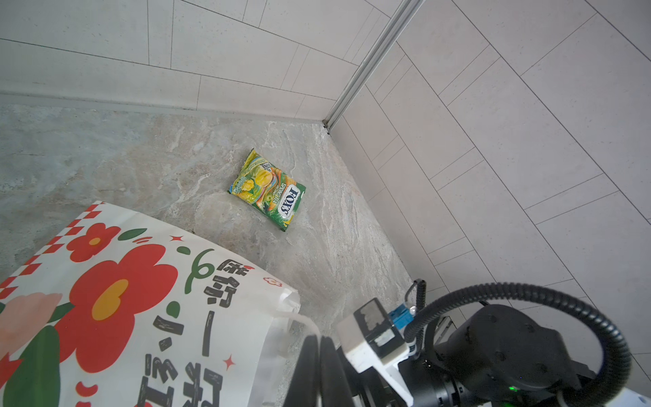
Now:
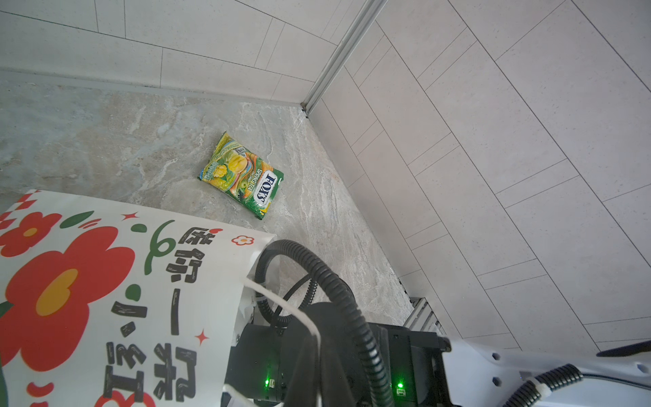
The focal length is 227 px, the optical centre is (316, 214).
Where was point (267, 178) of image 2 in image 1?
[290, 192]
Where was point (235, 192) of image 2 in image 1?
[261, 205]
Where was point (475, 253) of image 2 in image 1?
[504, 271]
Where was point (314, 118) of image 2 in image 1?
[335, 134]
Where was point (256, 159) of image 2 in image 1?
[281, 174]
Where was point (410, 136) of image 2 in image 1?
[431, 150]
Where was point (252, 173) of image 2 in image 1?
[277, 187]
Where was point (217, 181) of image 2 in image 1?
[244, 194]
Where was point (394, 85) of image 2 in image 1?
[415, 102]
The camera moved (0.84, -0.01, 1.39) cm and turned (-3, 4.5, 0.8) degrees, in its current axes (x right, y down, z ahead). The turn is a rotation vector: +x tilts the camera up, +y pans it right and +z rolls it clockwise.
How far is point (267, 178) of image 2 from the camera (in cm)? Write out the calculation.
Same point in image 1: (290, 192)
Lens distortion: small
Without the rotation = (290, 192) rotated by (3, -4.5, -0.8) degrees = (271, 180)
Parallax in x = 271 − 267 = 4 px, too small to triangulate
Estimated depth ≈ 53.5 cm
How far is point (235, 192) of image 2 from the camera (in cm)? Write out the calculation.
Same point in image 1: (261, 205)
Lens distortion: small
Without the rotation = (261, 205) rotated by (3, -4.5, -0.8) degrees = (241, 194)
Parallax in x = 241 − 235 = 6 px, too small to triangulate
Estimated depth ≈ 47.2 cm
